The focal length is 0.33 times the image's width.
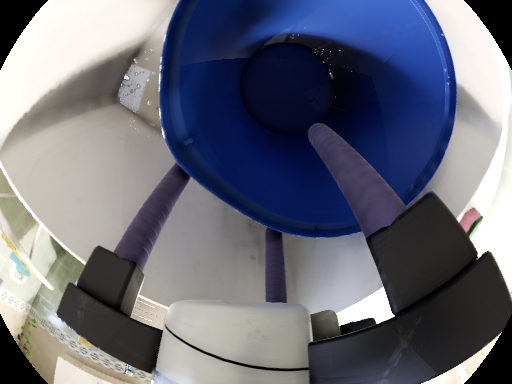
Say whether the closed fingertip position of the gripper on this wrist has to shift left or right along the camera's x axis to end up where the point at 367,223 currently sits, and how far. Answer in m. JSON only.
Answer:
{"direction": "right", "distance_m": 0.031}

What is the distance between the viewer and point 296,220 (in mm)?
153

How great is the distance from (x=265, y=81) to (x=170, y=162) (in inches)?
9.64

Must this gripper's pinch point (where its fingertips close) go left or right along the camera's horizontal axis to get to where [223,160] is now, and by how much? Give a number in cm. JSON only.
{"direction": "left", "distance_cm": 2.8}

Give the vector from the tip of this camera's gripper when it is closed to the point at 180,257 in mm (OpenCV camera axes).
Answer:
(-98, 94, 52)

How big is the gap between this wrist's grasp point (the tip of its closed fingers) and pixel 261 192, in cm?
2.0

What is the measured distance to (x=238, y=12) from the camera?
0.329 ft

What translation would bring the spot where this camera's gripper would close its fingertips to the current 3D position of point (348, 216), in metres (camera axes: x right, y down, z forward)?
(0.097, 0.037, 0.023)

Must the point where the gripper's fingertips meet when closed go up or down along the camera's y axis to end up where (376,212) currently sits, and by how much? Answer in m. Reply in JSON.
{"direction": "down", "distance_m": 0.016}

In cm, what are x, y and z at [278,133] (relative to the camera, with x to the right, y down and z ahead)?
(4.8, -12.5, 34.8)

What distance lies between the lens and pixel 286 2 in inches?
4.28

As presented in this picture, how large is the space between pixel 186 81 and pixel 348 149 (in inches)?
4.32

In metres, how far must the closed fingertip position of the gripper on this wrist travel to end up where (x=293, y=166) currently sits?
0.114

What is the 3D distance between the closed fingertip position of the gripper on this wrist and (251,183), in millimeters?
16

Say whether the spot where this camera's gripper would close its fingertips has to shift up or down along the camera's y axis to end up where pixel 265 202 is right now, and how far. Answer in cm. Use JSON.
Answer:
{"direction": "down", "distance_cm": 2.0}

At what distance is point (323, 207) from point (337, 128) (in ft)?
0.642

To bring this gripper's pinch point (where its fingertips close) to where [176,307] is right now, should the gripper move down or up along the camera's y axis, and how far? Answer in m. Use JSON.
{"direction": "down", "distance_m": 0.045}

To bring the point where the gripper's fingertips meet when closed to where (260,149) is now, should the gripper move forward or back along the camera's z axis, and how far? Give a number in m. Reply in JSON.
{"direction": "forward", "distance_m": 0.093}

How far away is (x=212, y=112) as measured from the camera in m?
0.145

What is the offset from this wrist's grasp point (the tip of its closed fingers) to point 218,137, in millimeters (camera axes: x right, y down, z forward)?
(-35, -38, 4)
